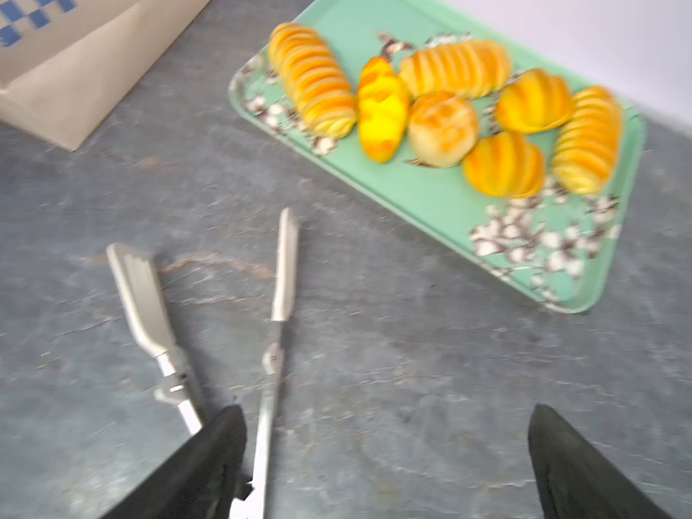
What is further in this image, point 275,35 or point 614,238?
point 275,35

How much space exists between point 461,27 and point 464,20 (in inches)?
0.55

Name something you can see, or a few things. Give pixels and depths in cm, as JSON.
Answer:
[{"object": "green flowered tray", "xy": [418, 194], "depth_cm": 35.0}]

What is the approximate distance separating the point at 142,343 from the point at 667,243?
1.797 feet

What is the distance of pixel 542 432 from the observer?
0.269ft

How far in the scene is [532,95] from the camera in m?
0.336

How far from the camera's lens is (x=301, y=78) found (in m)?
0.349

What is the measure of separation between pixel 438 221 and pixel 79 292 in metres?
0.340

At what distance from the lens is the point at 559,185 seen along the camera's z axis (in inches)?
14.01

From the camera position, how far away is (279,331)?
305mm

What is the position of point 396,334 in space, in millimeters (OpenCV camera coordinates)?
(50, 65, 310)

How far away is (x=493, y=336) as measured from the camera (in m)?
0.309

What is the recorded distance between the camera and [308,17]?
421 millimetres

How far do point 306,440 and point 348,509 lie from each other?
5.7 cm

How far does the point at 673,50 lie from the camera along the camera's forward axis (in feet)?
1.163

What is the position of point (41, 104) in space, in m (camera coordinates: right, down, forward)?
(-0.268, -0.130, 0.320)

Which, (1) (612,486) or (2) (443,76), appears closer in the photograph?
(1) (612,486)

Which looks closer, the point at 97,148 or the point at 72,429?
the point at 72,429
